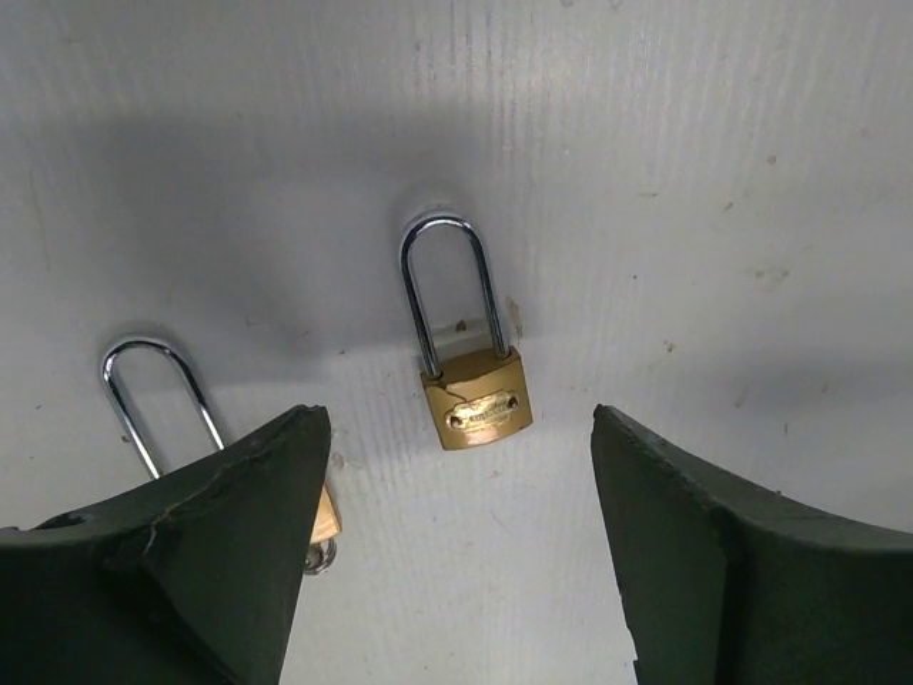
<question>If someone slid the brass padlock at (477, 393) over to the shackle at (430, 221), would it travel up or down in the frame?
A. down
B. up</question>
<answer>B</answer>
<question>The brass padlock wider than 2 inches?
A. No
B. Yes</question>
<answer>A</answer>
